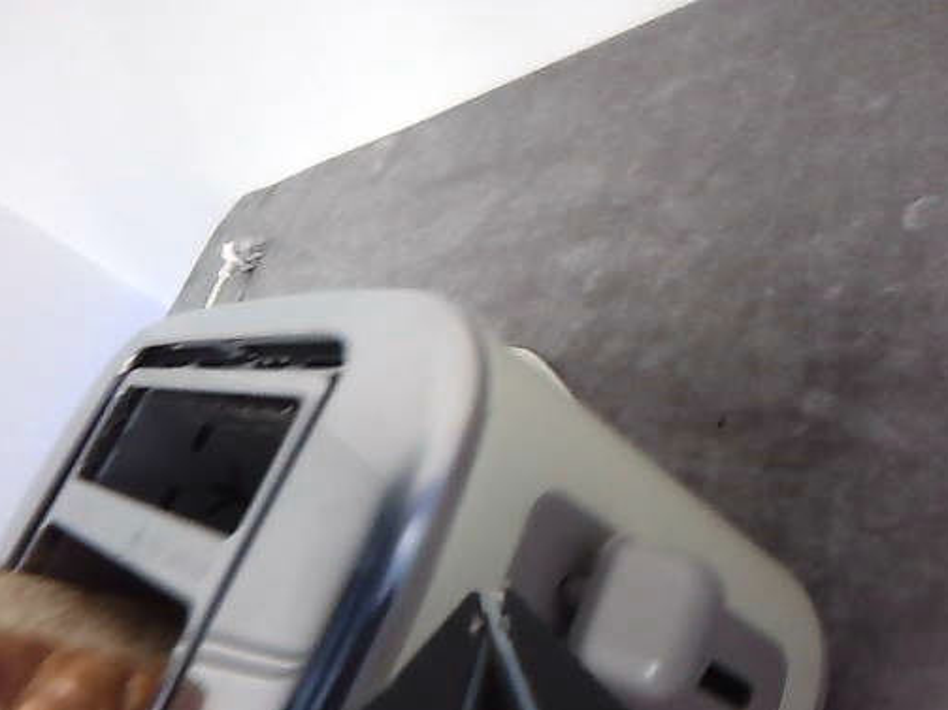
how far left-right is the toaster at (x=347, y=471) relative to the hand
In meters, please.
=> 0.029 meters to the left
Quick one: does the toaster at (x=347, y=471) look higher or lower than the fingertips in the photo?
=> higher
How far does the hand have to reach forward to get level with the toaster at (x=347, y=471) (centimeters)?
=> 5.0 centimeters
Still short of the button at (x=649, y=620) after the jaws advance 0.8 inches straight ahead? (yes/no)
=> yes
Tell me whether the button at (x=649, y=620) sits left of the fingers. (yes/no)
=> no
